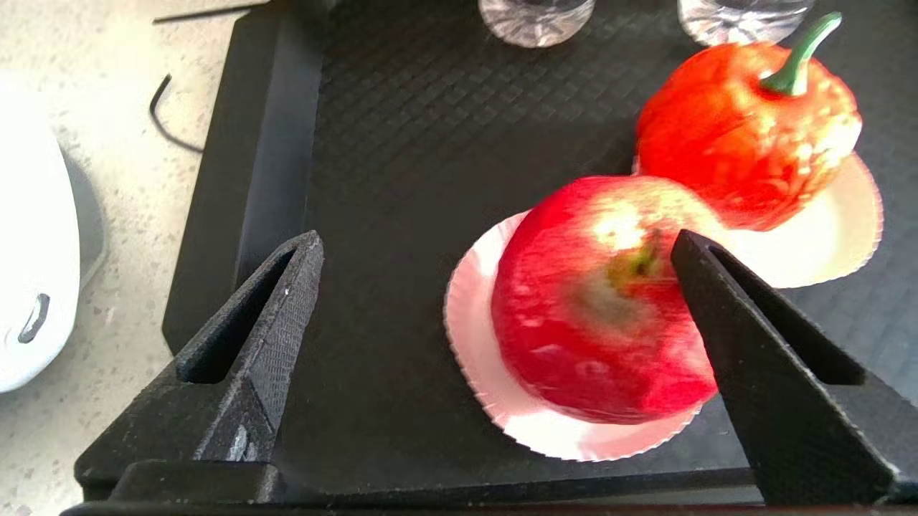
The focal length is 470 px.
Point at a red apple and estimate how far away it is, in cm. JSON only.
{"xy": [604, 353], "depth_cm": 10.7}
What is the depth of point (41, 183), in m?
0.186
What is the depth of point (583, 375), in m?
0.110
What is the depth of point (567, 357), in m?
0.110
